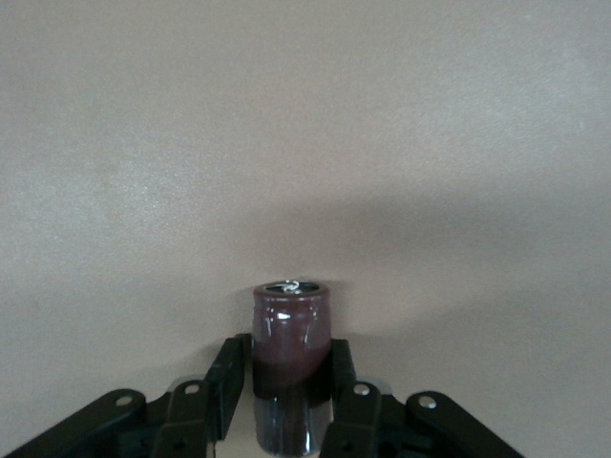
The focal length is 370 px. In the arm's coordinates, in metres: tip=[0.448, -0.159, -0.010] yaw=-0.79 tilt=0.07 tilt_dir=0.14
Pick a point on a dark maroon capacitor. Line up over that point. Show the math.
Dark maroon capacitor: pixel (291, 329)
Spot straight below the gripper: (285, 372)
Error right in the image: about 0.003 m
Error up in the image: about 0.028 m
Image right, in the arm's axes = (cos(yaw), sin(yaw)) = (cos(-0.79), sin(-0.79)) = (0.704, -0.710)
Image up, in the arm's axes = (-sin(yaw), cos(yaw)) = (0.710, 0.704)
Move = error right * image right + error up * image up = 0.003 * (0.704, -0.710) + 0.028 * (0.710, 0.704) = (0.022, 0.018) m
Goal = tip + move = (0.448, -0.159) + (0.022, 0.018) = (0.470, -0.141) m
Distance to move = sqrt(0.022^2 + 0.018^2) = 0.028 m
Lined up already (within 0.02 m)? 0.028 >= 0.02, so no
